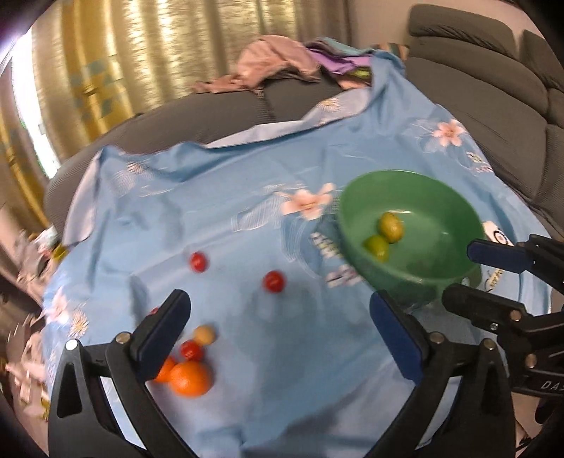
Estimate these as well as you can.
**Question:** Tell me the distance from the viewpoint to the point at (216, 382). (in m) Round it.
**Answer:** From the lens, the point at (216, 382) is about 0.19 meters away.

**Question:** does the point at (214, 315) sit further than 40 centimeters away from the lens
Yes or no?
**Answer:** No

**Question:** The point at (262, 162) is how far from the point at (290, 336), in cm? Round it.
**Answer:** The straight-line distance between the point at (290, 336) and the point at (262, 162) is 40 centimeters.

